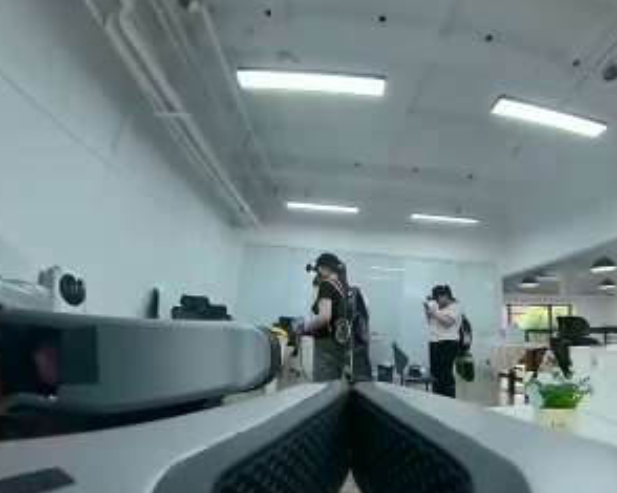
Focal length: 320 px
Camera-to-point (561, 351) range? Measure in feet. Digits only.
6.4
Camera-to-flowers seen at (559, 393) range? Measure in feet. Digits only.
1.9
Camera-to-point (288, 217) range? Measure in feet. Digits only.
20.6
Camera-to-point (192, 105) range? Measure in feet. Digits only.
11.9
Camera-to-point (154, 124) range? Measure in feet. Digits only.
10.9
Camera-to-point (227, 149) range? Measure in feet. Digits only.
16.1
Checking: how far is the flowers seen at (559, 393) from point (154, 124)? Measure in feet. Digits only.
13.1
Check: point (147, 229) nearer than 6.8 ft to camera? (Y/N)
N.
